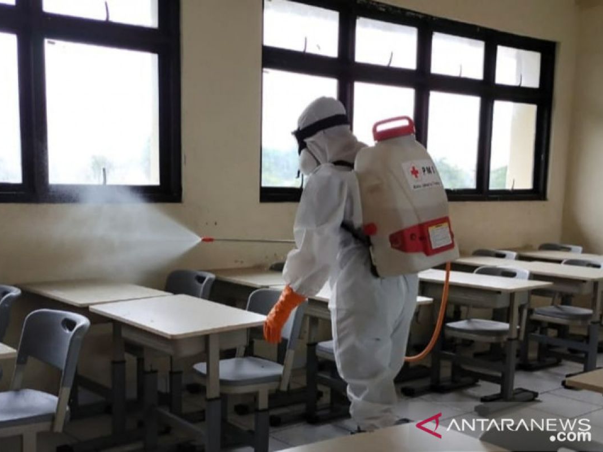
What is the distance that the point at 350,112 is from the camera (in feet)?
15.6

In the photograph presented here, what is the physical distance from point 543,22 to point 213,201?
378cm

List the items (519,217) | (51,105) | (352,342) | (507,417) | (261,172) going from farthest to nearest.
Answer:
(519,217), (261,172), (51,105), (352,342), (507,417)

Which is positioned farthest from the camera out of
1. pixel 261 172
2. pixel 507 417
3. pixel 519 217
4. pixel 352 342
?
pixel 519 217

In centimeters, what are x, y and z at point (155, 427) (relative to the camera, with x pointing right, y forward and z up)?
(-71, 303, -98)

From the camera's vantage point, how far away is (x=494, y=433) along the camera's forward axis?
1258mm

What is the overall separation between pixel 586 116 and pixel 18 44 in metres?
5.12

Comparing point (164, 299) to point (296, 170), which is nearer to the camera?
point (164, 299)

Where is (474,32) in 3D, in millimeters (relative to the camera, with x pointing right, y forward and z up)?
(1486, 5448, 1665)

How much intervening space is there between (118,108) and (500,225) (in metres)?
3.65

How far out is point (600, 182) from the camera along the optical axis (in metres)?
6.06

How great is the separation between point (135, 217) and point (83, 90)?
0.79 m

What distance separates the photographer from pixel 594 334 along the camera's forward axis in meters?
4.38

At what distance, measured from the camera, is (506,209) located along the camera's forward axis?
5867 millimetres

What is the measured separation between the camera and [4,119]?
3.34m

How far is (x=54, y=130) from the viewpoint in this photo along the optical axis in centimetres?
349

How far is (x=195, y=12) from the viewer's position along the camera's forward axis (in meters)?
3.87

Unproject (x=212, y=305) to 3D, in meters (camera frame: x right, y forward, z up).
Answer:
(-0.42, 2.95, -0.38)

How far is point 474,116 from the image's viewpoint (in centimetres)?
566

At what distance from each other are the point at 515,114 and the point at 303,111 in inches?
152

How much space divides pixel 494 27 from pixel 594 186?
6.05ft

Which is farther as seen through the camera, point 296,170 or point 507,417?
point 296,170
